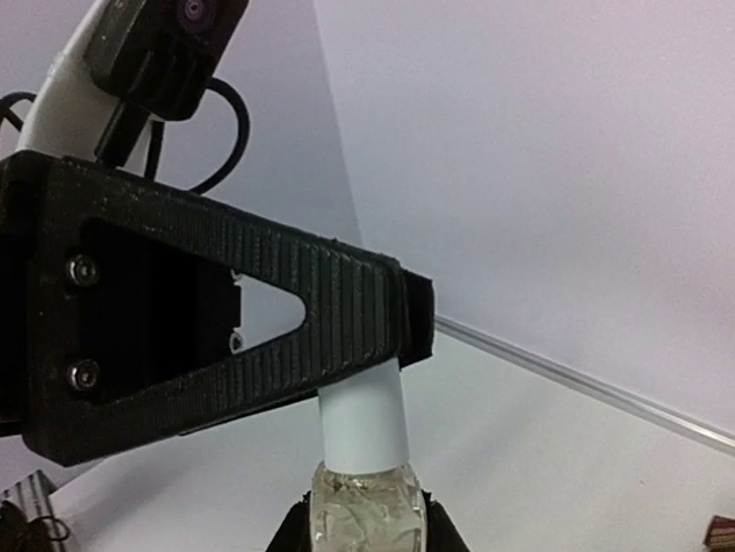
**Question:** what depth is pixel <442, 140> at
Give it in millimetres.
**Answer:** 682 mm.

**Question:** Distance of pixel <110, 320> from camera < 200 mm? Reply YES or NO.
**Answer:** YES.

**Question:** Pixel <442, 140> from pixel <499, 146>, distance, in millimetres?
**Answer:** 100 mm.

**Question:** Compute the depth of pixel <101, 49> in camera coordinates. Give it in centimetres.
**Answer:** 10.4 cm.

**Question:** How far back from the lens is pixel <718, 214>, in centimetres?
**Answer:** 41.9 cm.

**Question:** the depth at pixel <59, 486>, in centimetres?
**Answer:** 61.6 cm.

